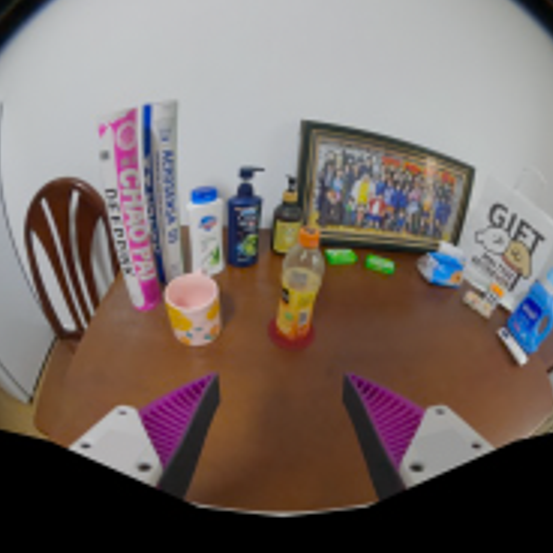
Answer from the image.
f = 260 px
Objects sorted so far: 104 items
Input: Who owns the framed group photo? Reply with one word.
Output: Unknown
Input: Tell me the distance from the viewpoint to point (151, 145). In centimetres, please. Roughly is fine.
Output: 38 cm
Input: Is the brown table at (278, 440) less than 20 cm out from the lens? (Y/N)
Output: N
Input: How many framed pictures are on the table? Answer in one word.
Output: One
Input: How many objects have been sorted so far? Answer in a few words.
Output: 104 items
Input: Tell me the distance from the viewpoint to the white bottle at (208, 229). In centimetres, please. Roughly is fine.
Output: 55 cm
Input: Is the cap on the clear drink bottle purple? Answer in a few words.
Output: No, the cap is orange.
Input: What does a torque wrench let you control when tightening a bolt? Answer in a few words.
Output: How much torque is applied
Input: I'd like the distance from the camera to the dark blue bottle at (244, 217). In centimetres, please. Roughly is fine.
Output: 57 cm
